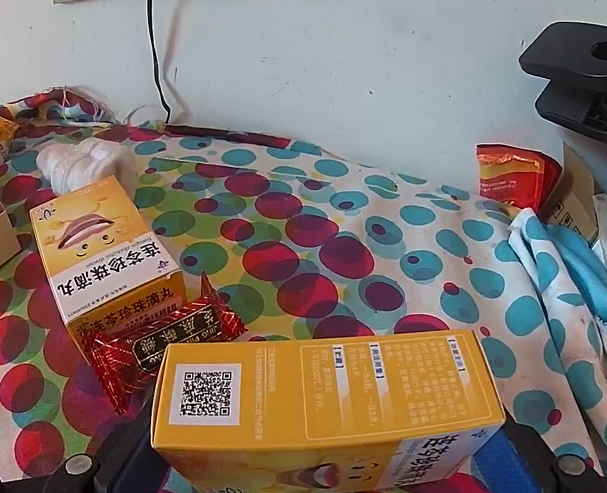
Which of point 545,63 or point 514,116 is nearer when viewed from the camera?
point 545,63

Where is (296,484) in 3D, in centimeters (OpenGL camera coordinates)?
(-0.3, -6.7, -9.4)

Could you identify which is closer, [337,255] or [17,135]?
[337,255]

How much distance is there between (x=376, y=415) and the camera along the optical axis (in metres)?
0.080

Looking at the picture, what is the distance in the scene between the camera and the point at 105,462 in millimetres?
65

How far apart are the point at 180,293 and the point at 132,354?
32 mm

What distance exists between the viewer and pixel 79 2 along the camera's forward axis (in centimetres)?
22.3

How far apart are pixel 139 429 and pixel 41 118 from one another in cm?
33.3

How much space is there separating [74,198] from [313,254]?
5.04 inches

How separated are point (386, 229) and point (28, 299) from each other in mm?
203

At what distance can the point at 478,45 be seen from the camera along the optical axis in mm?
219

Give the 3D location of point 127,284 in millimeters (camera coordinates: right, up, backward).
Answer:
(-65, -13, -132)

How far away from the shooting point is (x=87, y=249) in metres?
0.142

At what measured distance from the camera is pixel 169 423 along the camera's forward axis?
78 millimetres

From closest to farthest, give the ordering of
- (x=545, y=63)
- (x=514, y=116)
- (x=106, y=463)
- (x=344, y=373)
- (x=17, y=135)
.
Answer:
(x=106, y=463) → (x=344, y=373) → (x=545, y=63) → (x=514, y=116) → (x=17, y=135)

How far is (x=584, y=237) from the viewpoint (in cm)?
22.7

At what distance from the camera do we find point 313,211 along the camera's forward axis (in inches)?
9.05

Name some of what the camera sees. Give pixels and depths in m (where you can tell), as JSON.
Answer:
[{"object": "dotted cloth", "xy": [357, 258], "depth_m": 0.203}, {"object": "red sweet wrapper", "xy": [163, 345]}, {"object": "yellow medicine box", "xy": [325, 389], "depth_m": 0.085}, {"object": "black clamp", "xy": [593, 89]}]
